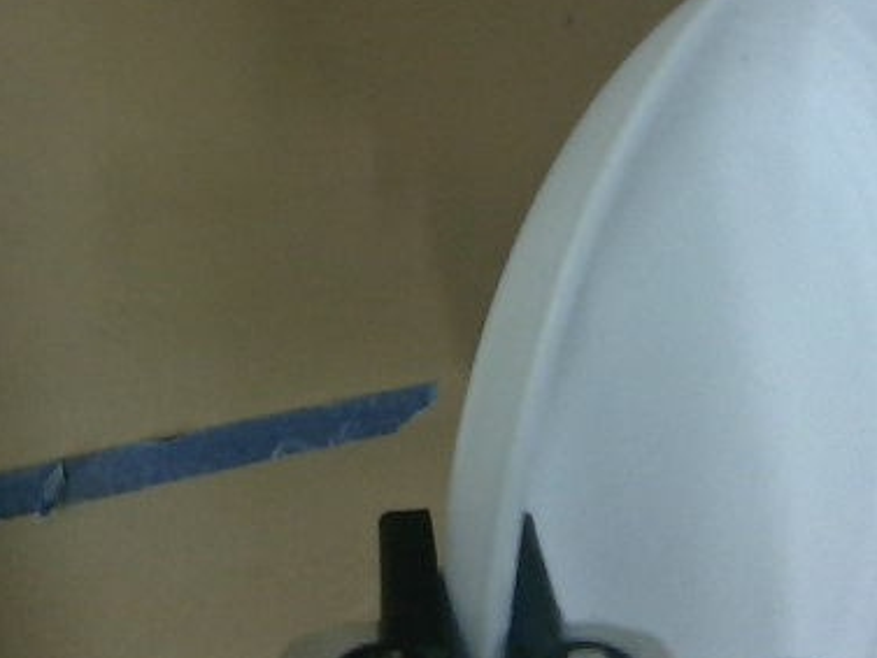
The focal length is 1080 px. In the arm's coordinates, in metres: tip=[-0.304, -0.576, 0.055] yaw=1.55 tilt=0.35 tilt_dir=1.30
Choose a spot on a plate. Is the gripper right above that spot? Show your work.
Plate: pixel (759, 394)
Where the gripper would land: (319, 410)
Gap right in the image ≈ 0.076 m
Gap up in the image ≈ 0.008 m
Image right, in the arm's axes = (cos(yaw), sin(yaw)) = (cos(1.55), sin(1.55)) = (0.021, 1.000)
Image up, in the arm's axes = (-sin(yaw), cos(yaw)) = (-1.000, 0.021)
Move = gap right × image right + gap up × image up = 0.076 × (0.021, 1.000) + 0.008 × (-1.000, 0.021) = (-0.006, 0.076) m
New position = tip + move = (-0.304, -0.576) + (-0.006, 0.076) = (-0.310, -0.500) m
Distance to move = √((-0.006)² + 0.076²) = 0.076 m
Lined up (within 0.02 m)? 0.076 ≥ 0.02, so no
